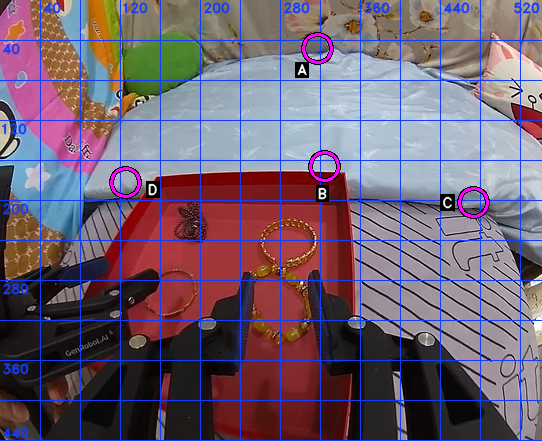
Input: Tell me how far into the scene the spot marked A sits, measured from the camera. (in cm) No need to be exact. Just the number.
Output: 74
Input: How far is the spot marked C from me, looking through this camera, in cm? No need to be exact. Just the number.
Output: 22
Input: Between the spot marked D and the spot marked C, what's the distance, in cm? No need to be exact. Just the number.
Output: 50
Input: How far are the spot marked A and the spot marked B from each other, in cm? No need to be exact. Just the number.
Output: 79
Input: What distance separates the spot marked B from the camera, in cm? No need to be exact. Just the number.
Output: 27
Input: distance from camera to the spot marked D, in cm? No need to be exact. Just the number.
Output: 31
